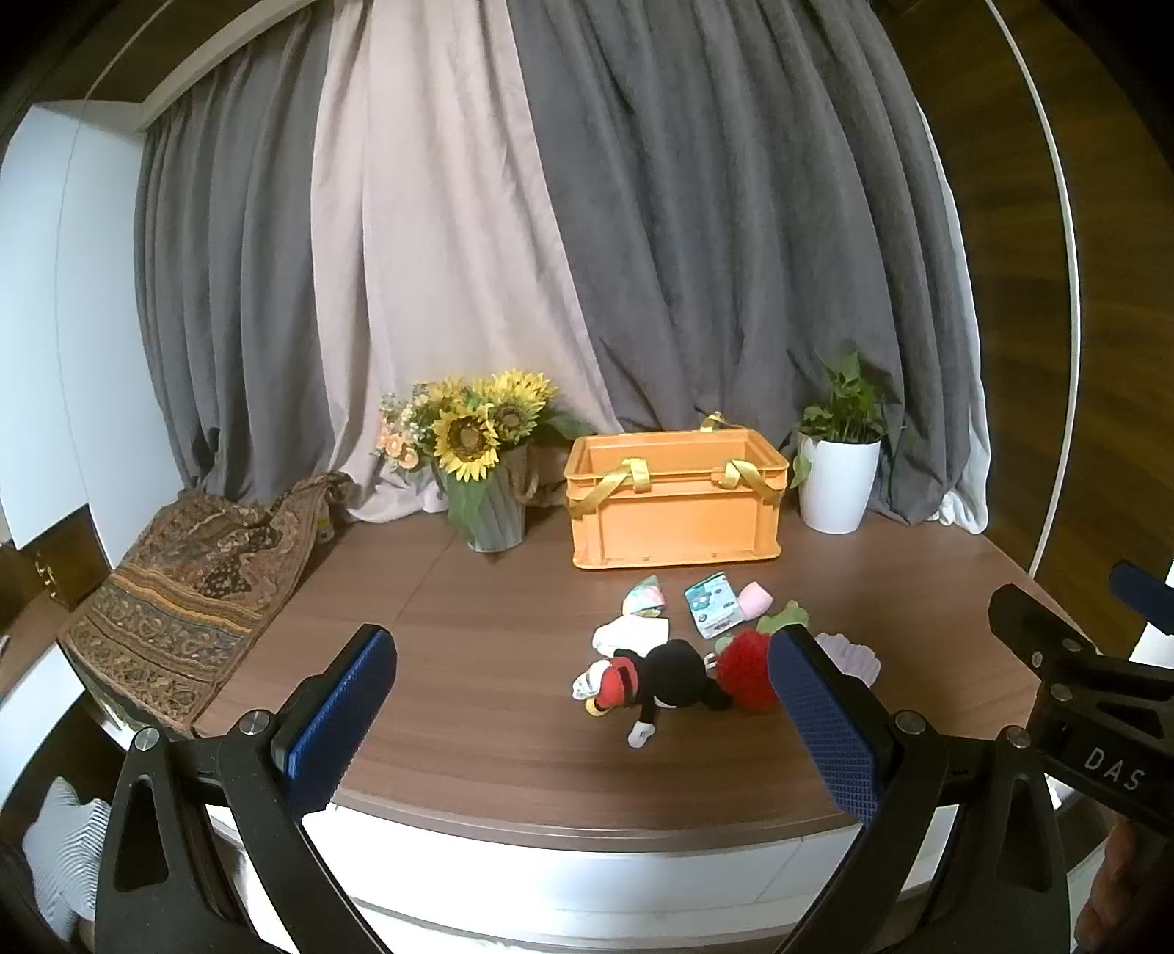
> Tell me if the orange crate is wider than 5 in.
Yes
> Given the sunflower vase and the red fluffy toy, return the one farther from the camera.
The sunflower vase
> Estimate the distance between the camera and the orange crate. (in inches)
Approximately 22.1 in
